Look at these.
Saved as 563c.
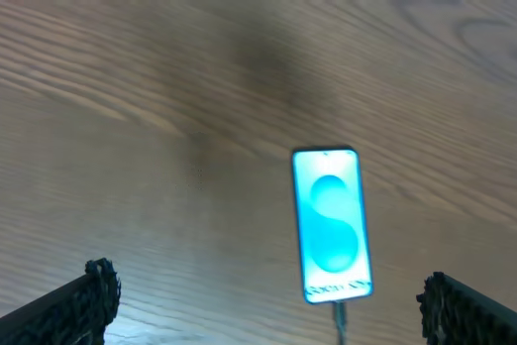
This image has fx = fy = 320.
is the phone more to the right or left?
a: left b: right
b
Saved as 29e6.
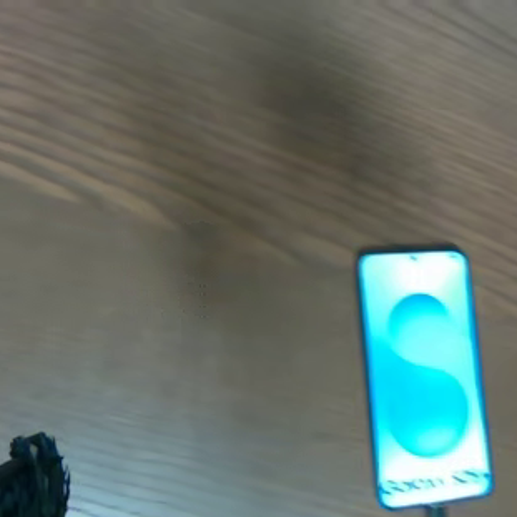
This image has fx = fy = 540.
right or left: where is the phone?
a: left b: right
b
